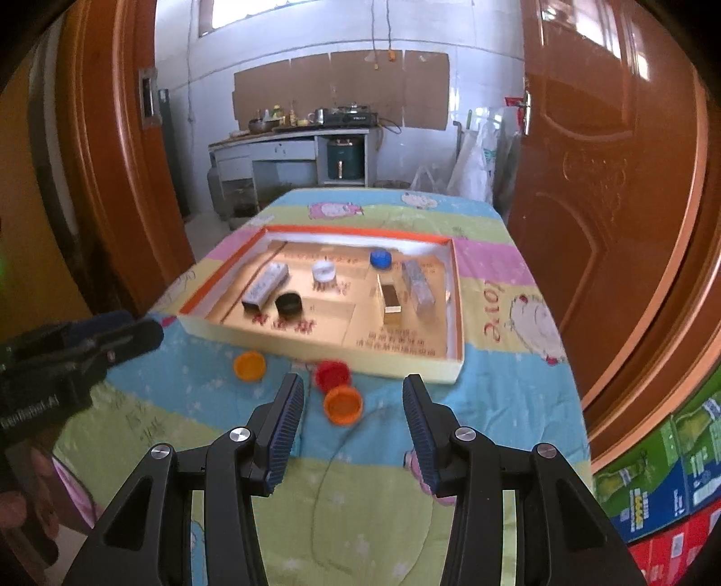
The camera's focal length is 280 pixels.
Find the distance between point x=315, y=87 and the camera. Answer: Approximately 1.651 m.
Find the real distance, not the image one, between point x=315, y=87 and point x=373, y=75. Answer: The distance is about 0.464 m.
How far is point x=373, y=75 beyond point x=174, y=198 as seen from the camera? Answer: 1.191 m, approximately.
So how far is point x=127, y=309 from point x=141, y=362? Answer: That's roughly 0.101 m.
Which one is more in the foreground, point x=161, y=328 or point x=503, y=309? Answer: Point x=161, y=328 is nearer.
